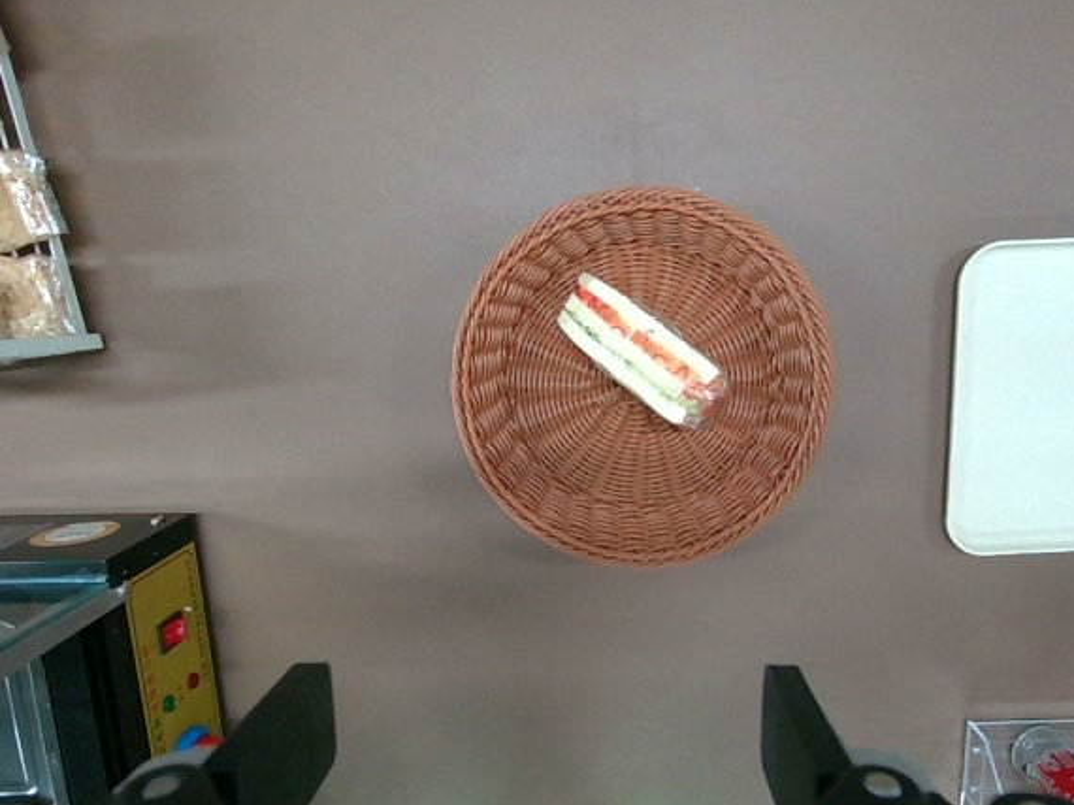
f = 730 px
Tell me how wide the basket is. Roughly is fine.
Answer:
11 inches, roughly.
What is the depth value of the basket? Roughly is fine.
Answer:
I'd estimate 24 inches.
